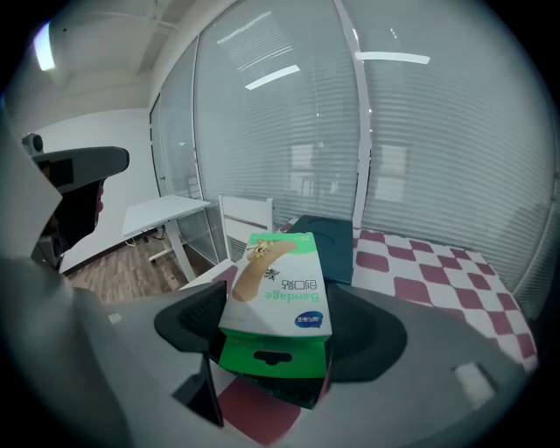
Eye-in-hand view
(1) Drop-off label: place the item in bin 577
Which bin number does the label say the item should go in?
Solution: The label says the item should go in bin 577.
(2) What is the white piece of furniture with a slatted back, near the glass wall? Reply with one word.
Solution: Chair
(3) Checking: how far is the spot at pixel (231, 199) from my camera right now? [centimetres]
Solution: 61.2 centimetres
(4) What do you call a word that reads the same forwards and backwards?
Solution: A word that reads the same in both directions is called a palindrome.
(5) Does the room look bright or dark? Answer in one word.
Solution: Bright
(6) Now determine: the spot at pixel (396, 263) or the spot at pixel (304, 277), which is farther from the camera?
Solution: the spot at pixel (396, 263)
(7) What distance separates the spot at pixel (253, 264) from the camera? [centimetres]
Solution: 10.4 centimetres
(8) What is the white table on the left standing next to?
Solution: The white table is next to a white chair.
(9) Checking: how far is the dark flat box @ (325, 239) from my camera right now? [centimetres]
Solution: 26.4 centimetres
